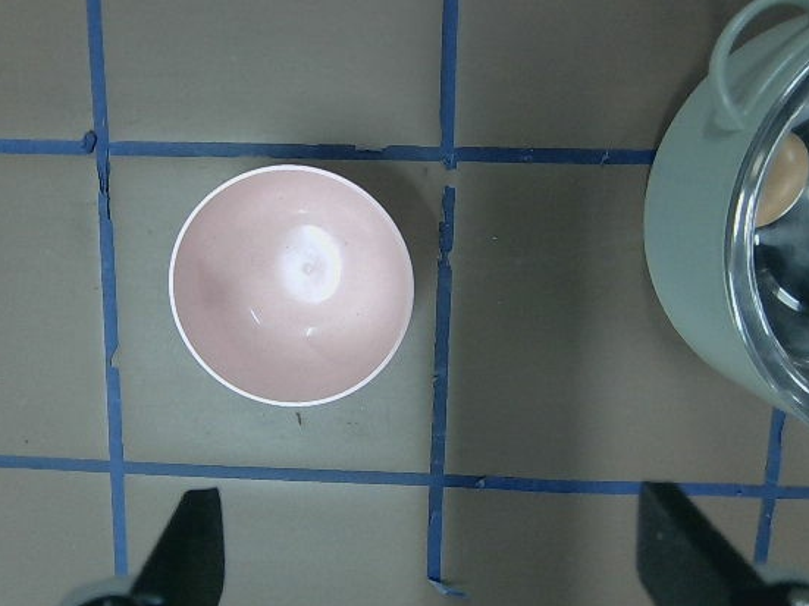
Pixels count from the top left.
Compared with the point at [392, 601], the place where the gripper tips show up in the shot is higher.
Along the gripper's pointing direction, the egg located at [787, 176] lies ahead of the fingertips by 225 mm.
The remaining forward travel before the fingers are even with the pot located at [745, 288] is 178 mm.
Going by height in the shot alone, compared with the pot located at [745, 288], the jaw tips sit lower.
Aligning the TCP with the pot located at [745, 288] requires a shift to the right.
